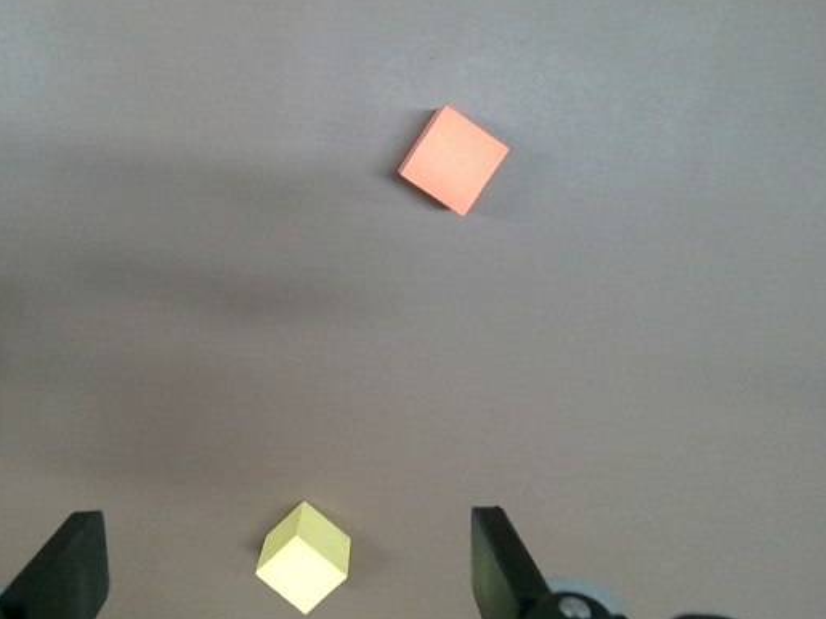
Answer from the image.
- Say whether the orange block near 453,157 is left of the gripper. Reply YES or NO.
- NO.
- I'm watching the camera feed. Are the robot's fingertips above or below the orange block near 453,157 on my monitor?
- Below.
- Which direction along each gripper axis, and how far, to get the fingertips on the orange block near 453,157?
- Right by 10.7 centimeters, up by 12.6 centimeters, forward by 32.4 centimeters.
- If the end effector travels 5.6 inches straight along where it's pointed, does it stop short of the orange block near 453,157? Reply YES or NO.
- YES.
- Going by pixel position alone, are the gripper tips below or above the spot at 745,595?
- Above.
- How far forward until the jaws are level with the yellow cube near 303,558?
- 37.8 centimeters.
